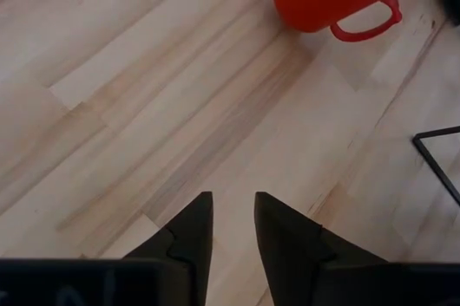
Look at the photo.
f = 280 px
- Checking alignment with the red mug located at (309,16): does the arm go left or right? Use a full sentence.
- To line up with the red mug located at (309,16), the gripper must shift right.
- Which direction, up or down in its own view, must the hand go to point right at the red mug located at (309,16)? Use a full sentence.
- In image space, the end effector points at the red mug located at (309,16) after moving up.
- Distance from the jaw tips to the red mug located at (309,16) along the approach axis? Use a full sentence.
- Projected onto the approach axis, the distance from the fingertips to the red mug located at (309,16) comes to 0.210 m.
